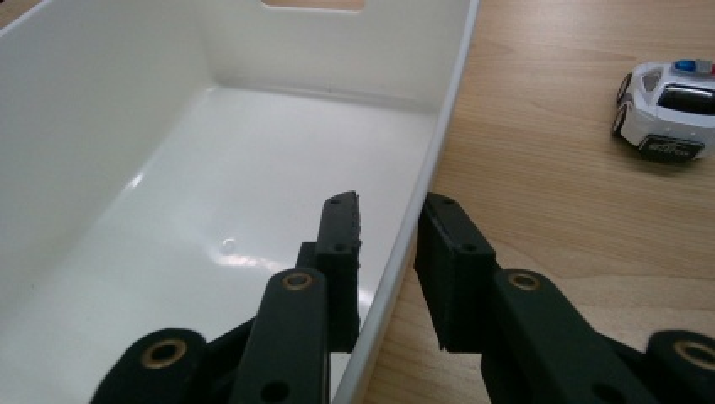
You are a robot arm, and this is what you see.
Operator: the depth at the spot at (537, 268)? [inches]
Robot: 6.5 in
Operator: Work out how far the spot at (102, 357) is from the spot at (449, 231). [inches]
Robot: 7.0 in
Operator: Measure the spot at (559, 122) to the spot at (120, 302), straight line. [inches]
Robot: 10.1 in
